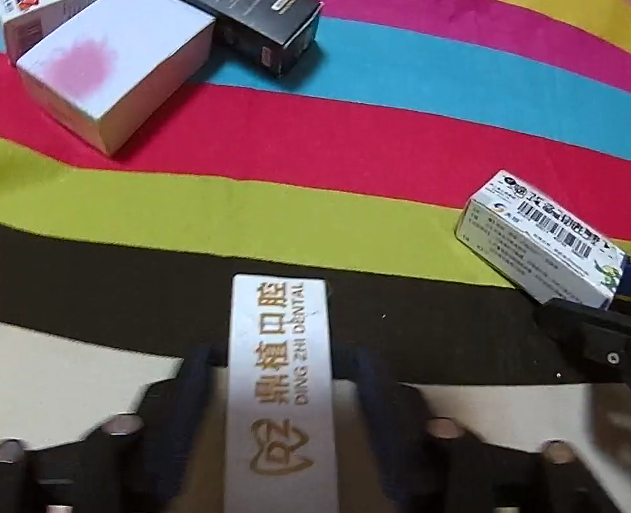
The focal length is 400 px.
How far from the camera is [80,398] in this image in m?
0.108

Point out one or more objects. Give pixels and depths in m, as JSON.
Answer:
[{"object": "striped multicoloured cloth", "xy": [418, 134], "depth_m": 0.204}, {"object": "black box", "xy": [249, 4], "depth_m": 0.178}, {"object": "pink stain", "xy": [79, 68], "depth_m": 0.148}]

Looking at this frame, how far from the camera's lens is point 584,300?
11.0 centimetres

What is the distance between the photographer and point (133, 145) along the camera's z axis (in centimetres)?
17.5

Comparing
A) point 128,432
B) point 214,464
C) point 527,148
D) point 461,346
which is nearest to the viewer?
point 128,432

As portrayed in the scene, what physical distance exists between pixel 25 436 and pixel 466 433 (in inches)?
5.13

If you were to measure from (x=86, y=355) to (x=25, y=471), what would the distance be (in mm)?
64

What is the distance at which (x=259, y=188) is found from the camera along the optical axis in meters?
0.172

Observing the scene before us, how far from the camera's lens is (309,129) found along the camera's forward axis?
196 millimetres

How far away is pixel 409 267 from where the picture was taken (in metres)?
0.157

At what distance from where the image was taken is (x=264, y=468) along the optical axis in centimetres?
10.4

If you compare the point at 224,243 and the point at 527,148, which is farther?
the point at 527,148

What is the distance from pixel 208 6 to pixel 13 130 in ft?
0.396

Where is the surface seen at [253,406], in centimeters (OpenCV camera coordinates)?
(-1.8, 4.5, 11.4)

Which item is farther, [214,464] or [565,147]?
[565,147]

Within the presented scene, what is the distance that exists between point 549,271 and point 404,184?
8.4 cm

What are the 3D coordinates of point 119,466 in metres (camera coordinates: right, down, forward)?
(-0.038, 0.042, 0.064)

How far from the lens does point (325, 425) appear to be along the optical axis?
0.114 meters
